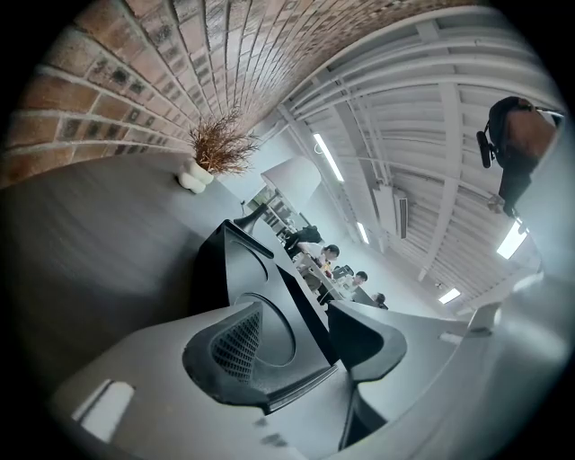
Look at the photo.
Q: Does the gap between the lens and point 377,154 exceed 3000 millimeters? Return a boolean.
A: false
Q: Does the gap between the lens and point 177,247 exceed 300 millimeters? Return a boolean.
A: false
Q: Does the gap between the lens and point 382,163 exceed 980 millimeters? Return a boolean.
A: true
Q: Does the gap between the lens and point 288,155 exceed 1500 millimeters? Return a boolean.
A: true
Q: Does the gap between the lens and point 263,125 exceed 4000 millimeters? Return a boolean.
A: false
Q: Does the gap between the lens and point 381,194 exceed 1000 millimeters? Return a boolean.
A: true
